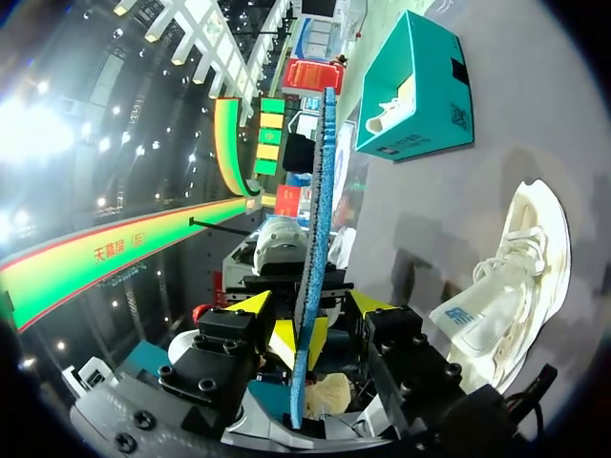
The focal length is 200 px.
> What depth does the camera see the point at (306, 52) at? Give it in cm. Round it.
The camera sees the point at (306, 52) at a depth of 590 centimetres.
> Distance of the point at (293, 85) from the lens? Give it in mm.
The point at (293, 85) lies at roughly 6311 millimetres from the camera.
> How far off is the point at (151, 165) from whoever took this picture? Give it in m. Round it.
The point at (151, 165) lies at roughly 4.39 metres from the camera.
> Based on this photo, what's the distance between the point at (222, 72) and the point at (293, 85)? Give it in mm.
The point at (293, 85) lies at a distance from the point at (222, 72) of about 2789 millimetres.
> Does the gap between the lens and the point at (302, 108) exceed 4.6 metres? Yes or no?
Yes.
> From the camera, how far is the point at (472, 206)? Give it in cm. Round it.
The depth of the point at (472, 206) is 27 centimetres.
